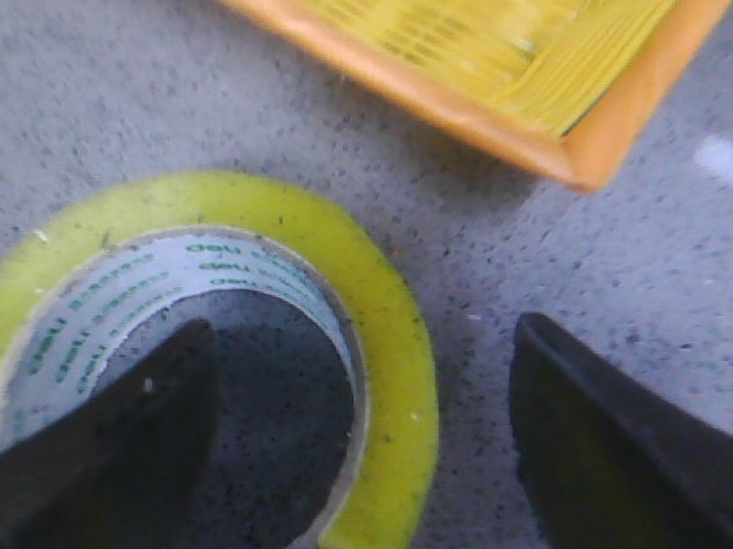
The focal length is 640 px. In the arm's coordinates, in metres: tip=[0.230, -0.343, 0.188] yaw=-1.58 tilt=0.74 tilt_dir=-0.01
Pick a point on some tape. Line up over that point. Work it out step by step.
Tape: pixel (159, 241)
Where the gripper would land: (356, 401)
Gap right in the picture ~ -0.048 m
Gap up in the picture ~ 0.037 m
Picture right, in the arm's axes = (cos(yaw), sin(yaw)) = (cos(-1.58), sin(-1.58)) = (-0.009, -1.000)
Picture up, in the arm's axes = (-sin(yaw), cos(yaw)) = (1.000, -0.009)
Move = gap right * picture right + gap up * picture up = -0.048 * (-0.009, -1.000) + 0.037 * (1.000, -0.009) = (0.037, 0.048) m
Goal = tip + move = (0.230, -0.343) + (0.037, 0.048) = (0.267, -0.295) m
Length of the move = sqrt(0.037**2 + 0.048**2) = 0.061 m
Already lined up (within 0.02 m)? 0.061 >= 0.02, so no
